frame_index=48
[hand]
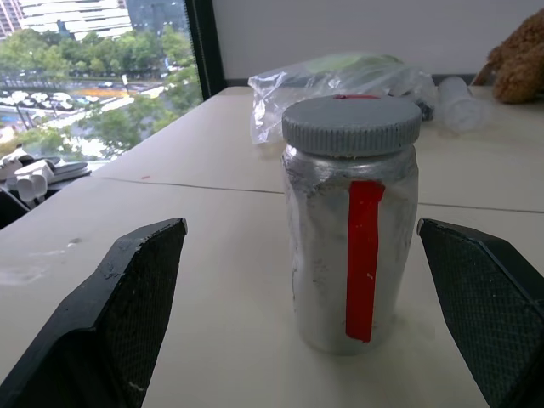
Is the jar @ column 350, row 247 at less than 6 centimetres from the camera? no
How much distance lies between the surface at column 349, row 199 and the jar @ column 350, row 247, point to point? about 1.9 centimetres
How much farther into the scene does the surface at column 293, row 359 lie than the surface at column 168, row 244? about 6.3 centimetres
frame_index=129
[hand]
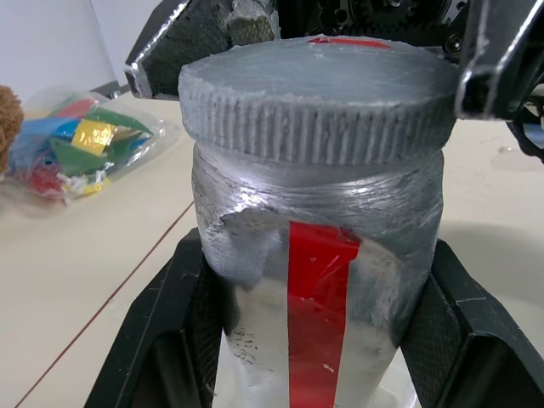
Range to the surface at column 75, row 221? about 36.2 centimetres
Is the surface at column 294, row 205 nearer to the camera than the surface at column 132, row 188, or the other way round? the surface at column 294, row 205
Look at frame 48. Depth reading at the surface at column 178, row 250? about 9.4 centimetres
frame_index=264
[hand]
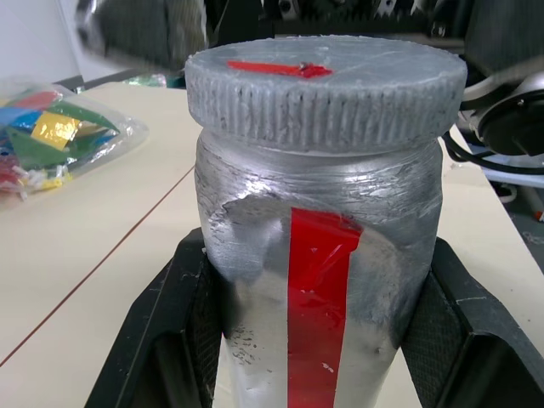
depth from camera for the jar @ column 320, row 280 about 6.0 centimetres
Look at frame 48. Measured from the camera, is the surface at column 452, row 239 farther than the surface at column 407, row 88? no
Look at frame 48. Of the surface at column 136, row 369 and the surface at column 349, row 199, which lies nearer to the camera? the surface at column 136, row 369
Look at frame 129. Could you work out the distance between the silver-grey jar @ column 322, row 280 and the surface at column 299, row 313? about 0.9 centimetres
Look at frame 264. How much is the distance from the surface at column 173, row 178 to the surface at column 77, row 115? about 13.3 centimetres
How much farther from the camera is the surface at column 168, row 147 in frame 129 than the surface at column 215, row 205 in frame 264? 42.4 centimetres
